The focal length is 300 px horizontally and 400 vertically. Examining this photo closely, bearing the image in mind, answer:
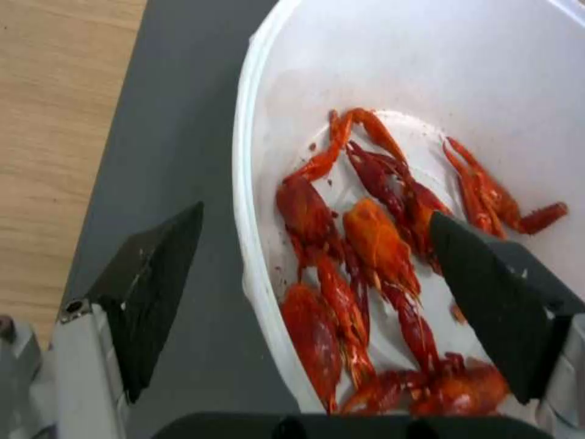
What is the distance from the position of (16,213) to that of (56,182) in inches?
1.01

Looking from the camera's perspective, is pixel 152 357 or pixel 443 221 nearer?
pixel 152 357

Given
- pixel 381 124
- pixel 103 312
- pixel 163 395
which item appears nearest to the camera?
pixel 103 312

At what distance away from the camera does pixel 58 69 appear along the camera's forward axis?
224 mm

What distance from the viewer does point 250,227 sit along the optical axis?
11.0cm

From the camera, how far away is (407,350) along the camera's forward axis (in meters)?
0.18

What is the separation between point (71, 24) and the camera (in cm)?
23.8

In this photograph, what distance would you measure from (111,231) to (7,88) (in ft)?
0.39

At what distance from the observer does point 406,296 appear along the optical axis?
17.3 cm

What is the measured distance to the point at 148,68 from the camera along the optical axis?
23.4 cm

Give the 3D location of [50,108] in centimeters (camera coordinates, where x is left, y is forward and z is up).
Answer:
(17.5, 21.2, 6.2)

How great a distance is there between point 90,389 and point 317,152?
0.583 ft

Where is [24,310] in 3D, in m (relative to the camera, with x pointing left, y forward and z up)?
(0.156, 0.170, -0.039)

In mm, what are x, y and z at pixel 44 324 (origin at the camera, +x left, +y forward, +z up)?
(144, 170, -45)

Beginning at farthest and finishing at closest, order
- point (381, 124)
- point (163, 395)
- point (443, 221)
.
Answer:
point (381, 124) > point (163, 395) > point (443, 221)

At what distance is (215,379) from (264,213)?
0.265ft

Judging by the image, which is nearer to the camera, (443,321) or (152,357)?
(152,357)

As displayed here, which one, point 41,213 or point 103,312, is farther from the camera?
point 41,213

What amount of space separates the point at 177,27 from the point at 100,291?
0.737 ft

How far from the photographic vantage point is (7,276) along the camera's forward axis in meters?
0.17

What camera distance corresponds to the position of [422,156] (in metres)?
0.23

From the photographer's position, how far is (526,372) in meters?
0.08

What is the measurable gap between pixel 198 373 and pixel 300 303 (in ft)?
0.23
